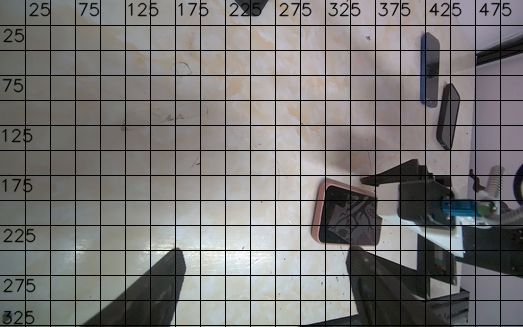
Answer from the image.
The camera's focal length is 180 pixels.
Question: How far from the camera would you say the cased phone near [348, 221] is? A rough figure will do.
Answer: 27 cm

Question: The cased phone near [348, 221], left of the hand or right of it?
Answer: Right

